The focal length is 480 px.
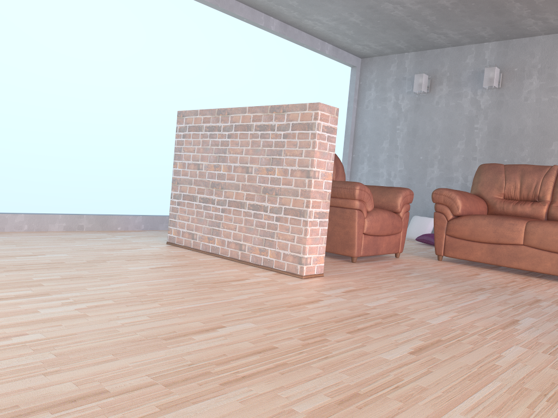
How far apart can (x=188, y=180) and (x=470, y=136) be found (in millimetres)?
3808

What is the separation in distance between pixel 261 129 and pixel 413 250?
2.58 metres

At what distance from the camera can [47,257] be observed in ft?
9.40

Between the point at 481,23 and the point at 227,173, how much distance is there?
3.57 metres

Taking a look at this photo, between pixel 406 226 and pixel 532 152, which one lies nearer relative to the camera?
pixel 406 226

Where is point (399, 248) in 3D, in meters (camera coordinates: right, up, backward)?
(1.06, -0.35, -4.23)

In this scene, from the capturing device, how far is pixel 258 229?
3.17m

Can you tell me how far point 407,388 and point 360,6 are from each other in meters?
4.49

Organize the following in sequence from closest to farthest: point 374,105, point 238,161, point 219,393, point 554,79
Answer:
point 219,393 → point 238,161 → point 554,79 → point 374,105

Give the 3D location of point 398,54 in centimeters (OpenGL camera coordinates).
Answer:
(162, 211, -658)

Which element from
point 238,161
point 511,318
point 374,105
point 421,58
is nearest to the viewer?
point 511,318

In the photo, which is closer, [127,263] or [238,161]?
[127,263]

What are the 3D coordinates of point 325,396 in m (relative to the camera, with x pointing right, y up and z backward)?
(0.12, -0.50, -1.29)

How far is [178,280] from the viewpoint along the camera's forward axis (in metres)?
2.56

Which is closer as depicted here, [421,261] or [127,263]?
[127,263]

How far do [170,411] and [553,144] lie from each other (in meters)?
5.41

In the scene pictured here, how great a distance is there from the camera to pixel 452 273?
12.0 ft

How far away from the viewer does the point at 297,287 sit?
2.65 m

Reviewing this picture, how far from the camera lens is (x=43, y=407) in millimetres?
1093

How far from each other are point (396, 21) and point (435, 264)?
9.33ft

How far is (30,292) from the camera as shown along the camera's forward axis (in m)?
2.06

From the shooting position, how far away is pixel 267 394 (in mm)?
1269

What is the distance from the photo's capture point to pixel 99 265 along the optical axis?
9.06ft
